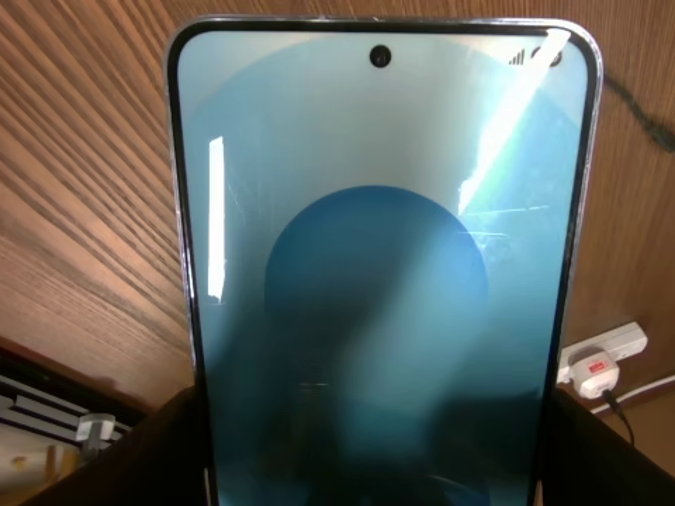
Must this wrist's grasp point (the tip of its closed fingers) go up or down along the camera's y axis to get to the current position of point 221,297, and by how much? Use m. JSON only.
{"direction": "up", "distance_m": 0.026}

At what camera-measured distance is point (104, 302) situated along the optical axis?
1.034 ft

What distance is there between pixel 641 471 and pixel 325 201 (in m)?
0.06

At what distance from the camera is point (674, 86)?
10.81 inches

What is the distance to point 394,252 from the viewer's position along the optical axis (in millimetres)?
82

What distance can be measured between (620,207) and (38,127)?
397mm

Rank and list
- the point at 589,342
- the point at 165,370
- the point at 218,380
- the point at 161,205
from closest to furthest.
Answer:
1. the point at 218,380
2. the point at 161,205
3. the point at 165,370
4. the point at 589,342

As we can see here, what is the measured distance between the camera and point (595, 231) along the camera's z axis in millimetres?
373

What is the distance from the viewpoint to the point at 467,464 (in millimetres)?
92

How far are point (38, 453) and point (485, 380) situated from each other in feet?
1.46

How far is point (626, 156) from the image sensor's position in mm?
313

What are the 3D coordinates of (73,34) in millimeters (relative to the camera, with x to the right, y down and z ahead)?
(-108, -90, 196)

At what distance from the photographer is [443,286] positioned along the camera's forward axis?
82 mm

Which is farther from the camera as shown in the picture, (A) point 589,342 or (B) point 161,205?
(A) point 589,342

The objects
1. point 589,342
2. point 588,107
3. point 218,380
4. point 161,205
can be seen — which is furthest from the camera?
point 589,342

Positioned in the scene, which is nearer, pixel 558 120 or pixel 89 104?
pixel 558 120

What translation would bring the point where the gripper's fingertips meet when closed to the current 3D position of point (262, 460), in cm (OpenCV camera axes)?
(-2.3, 0.9, 0.1)

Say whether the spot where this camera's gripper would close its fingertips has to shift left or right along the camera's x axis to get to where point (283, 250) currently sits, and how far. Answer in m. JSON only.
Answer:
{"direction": "left", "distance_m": 0.017}

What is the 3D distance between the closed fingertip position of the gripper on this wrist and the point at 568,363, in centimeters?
52.8

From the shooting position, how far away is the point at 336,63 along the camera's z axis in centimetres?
7.4

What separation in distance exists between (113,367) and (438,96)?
37.1 cm

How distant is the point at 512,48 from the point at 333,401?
0.07 meters

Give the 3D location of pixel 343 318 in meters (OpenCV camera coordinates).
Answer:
(0.001, 0.012, 0.086)

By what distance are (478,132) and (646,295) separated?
0.53 m

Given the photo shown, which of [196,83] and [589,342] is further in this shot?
[589,342]

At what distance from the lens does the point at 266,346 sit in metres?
0.09

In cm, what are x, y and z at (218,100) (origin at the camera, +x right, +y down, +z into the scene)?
(-1.9, -2.5, 7.7)
